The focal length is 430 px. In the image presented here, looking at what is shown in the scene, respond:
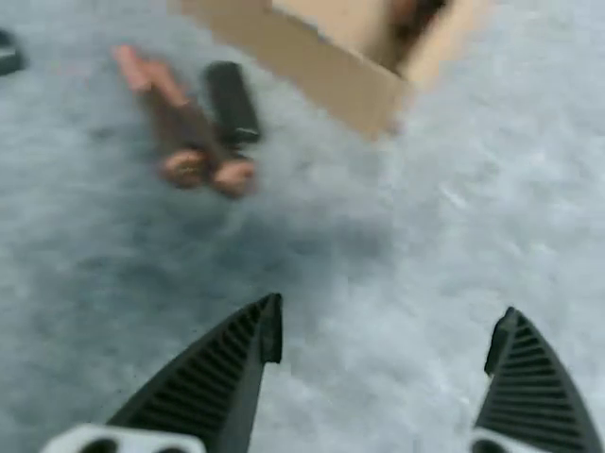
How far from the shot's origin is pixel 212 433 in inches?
3.11

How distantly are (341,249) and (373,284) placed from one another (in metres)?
0.020

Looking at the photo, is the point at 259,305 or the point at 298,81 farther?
the point at 298,81

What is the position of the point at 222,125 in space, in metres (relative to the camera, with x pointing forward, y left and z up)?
(0.191, 0.042, 0.045)

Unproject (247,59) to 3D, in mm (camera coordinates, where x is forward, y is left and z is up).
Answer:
(204, 33, 80)

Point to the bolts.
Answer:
(180, 119)

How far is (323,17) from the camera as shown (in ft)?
0.703

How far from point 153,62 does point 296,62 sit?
0.066 metres

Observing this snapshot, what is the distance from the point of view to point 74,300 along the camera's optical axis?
0.167 meters

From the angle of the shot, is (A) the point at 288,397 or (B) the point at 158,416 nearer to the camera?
(B) the point at 158,416

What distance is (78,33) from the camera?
200 millimetres

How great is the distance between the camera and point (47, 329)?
0.536ft

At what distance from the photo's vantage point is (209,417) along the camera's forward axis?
8.3cm

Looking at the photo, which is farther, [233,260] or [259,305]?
[233,260]

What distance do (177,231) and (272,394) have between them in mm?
76

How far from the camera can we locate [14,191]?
17.7cm

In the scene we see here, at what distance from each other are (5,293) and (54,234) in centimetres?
2.8

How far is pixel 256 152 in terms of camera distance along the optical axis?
19.2cm
